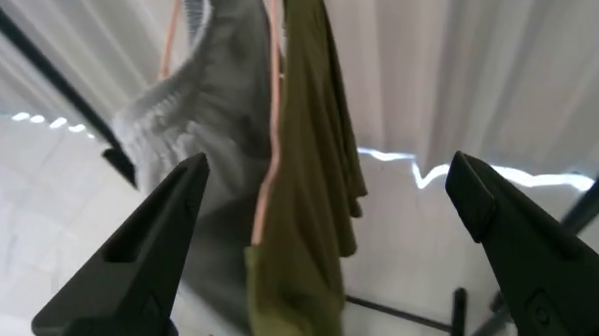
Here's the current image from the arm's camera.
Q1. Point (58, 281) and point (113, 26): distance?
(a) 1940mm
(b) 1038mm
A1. b

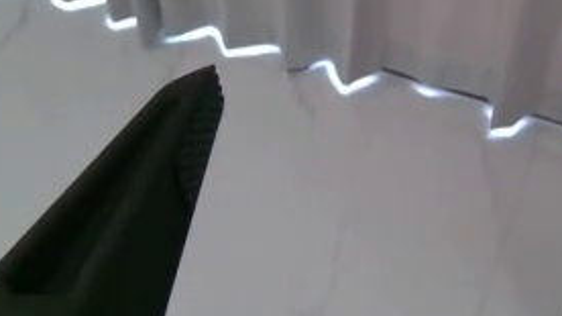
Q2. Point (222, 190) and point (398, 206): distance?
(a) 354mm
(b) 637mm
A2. a

